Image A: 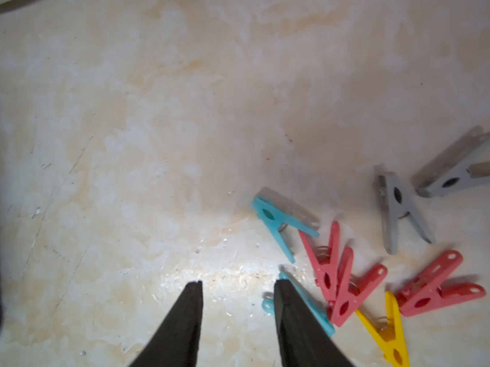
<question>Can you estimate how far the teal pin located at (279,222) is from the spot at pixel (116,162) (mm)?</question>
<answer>158 mm.</answer>
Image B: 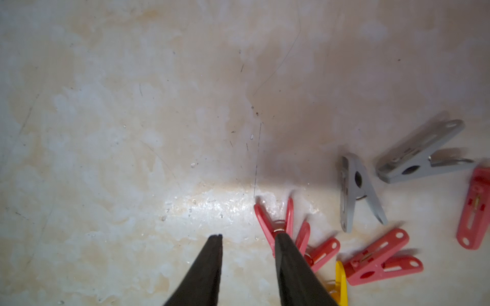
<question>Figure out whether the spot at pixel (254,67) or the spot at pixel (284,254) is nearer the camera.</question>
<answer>The spot at pixel (284,254).</answer>
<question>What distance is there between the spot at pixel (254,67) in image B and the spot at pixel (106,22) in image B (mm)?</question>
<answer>118 mm.</answer>
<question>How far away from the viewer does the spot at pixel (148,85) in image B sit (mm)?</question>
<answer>136 mm.</answer>
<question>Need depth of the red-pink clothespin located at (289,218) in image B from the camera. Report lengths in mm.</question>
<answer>139 mm.</answer>
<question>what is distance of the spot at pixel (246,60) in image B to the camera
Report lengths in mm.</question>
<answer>126 mm.</answer>
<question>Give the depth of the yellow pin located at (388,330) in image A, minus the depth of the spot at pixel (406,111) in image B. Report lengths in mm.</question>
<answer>42 mm.</answer>
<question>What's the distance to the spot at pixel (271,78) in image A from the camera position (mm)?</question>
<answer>171 mm.</answer>
